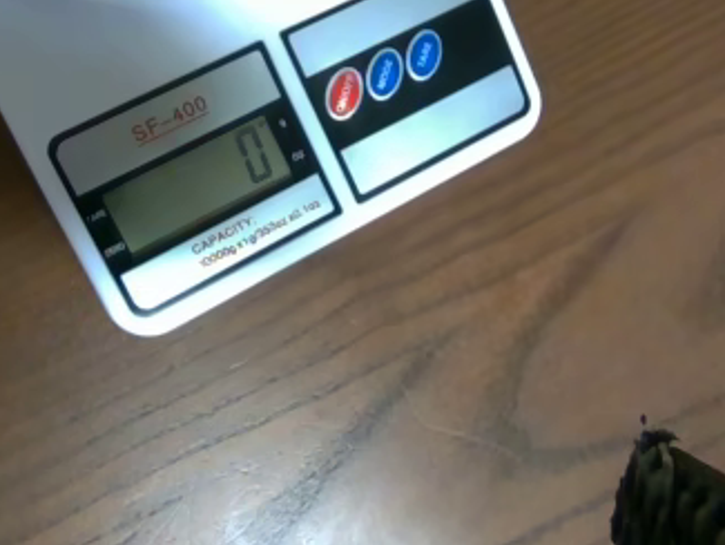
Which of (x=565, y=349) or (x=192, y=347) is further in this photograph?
(x=565, y=349)

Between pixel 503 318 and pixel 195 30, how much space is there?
0.447 ft

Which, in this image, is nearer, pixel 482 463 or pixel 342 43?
pixel 342 43

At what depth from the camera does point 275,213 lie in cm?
21.0

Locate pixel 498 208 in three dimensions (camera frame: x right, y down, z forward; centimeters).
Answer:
(4.5, -2.2, 25.0)

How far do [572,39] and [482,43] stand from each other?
4.9 centimetres

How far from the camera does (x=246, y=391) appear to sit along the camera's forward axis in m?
0.223

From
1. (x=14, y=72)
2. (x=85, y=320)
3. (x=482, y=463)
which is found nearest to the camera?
(x=14, y=72)

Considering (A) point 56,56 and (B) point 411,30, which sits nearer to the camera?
(A) point 56,56

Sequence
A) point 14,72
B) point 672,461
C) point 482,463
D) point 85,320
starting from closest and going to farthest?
1. point 672,461
2. point 14,72
3. point 85,320
4. point 482,463

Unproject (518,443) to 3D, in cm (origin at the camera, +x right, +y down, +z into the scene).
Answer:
(5.1, 5.7, 25.2)

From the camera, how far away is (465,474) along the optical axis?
9.70 inches

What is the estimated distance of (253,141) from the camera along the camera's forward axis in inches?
8.08

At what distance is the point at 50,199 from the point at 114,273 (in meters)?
0.026

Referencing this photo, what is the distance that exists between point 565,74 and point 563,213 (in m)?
0.049

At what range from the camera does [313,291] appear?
0.754 ft

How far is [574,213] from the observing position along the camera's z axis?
0.260 meters

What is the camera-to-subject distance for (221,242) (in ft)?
0.672

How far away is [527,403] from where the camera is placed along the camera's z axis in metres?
0.254

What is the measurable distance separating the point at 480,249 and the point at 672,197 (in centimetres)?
7.9

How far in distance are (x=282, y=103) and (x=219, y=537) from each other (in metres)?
0.131

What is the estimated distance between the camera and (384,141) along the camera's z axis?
22.0cm

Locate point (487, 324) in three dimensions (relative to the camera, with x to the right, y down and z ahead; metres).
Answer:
(0.041, 0.017, 0.249)
